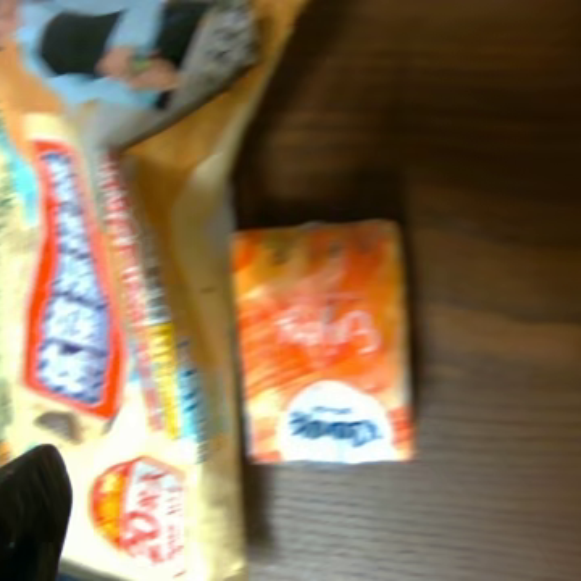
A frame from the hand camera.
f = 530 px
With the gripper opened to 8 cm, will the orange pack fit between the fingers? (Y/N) Y
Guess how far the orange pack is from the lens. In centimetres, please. Its depth is about 15.6 cm.
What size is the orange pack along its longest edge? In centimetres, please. Around 7.3 cm long.
